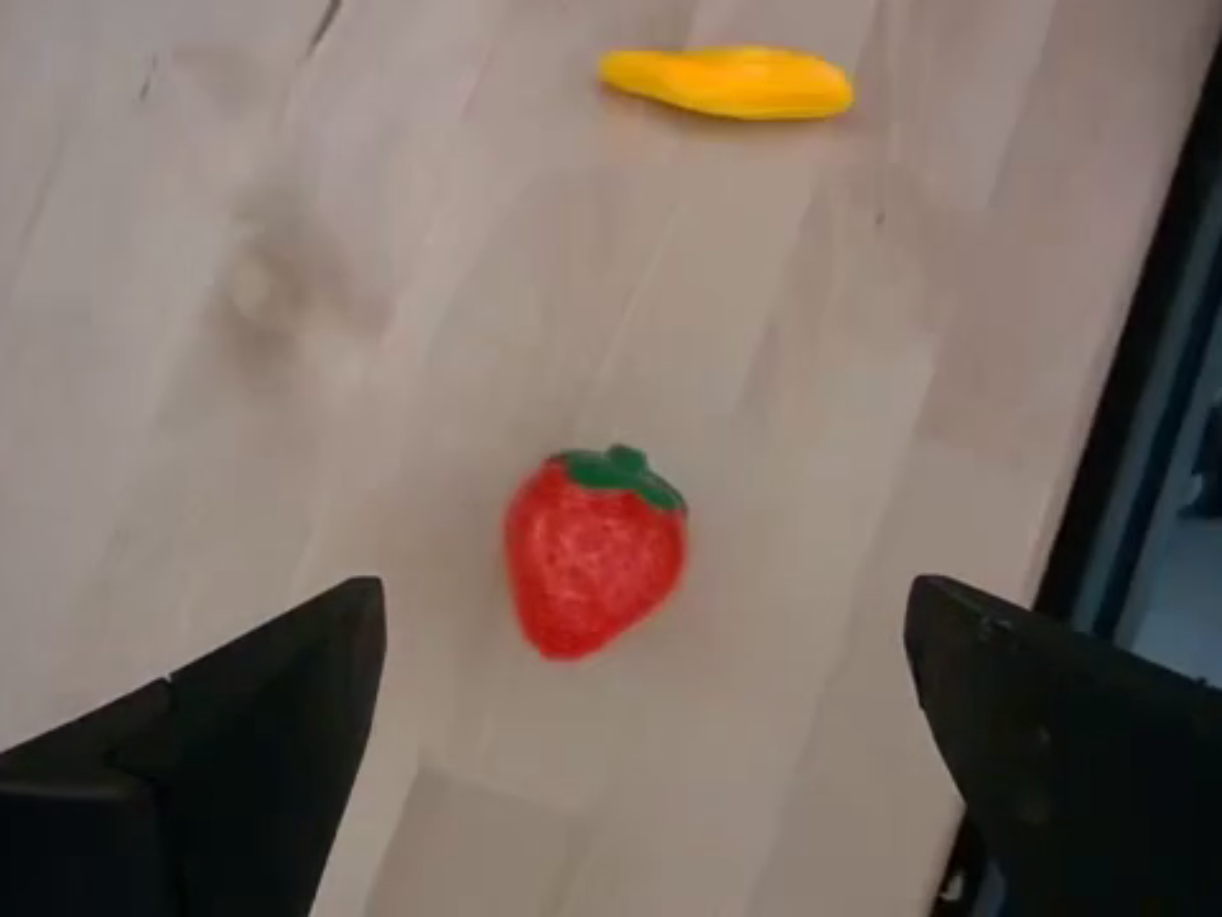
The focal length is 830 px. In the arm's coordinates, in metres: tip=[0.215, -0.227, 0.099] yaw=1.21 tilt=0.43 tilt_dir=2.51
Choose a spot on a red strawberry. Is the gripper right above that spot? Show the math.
Red strawberry: pixel (599, 513)
Where the gripper would land: (559, 579)
Offset right in the image ≈ 0.009 m
Offset up in the image ≈ 0.014 m
Image right, in the arm's axes = (cos(yaw), sin(yaw)) = (cos(1.21), sin(1.21)) = (0.353, 0.936)
Image up, in the arm's axes = (-sin(yaw), cos(yaw)) = (-0.936, 0.353)
Move = offset right · image right + offset up · image up = 0.009 · (0.353, 0.936) + 0.014 · (-0.936, 0.353) = (-0.010, 0.013) m
Goal = tip + move = (0.215, -0.227) + (-0.010, 0.013) = (0.205, -0.214) m
Distance to move = √((-0.010)² + 0.013²) = 0.016 m
Lined up (within 0.02 m)? 0.016 < 0.02, so yes
